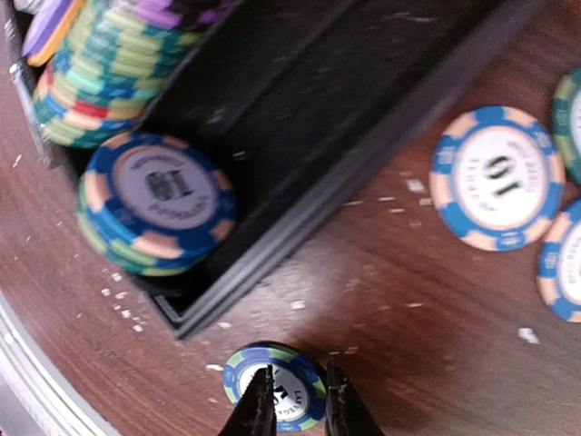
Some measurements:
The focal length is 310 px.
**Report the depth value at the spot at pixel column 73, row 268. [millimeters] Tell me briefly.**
127 mm or so.

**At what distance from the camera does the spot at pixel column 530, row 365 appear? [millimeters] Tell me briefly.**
That's 73 mm.

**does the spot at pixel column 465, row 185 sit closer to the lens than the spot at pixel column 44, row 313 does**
yes

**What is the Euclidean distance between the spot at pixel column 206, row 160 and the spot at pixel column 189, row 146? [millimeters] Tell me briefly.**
I get 7 mm.

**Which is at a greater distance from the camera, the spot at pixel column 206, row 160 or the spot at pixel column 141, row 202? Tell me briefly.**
The spot at pixel column 206, row 160 is more distant.

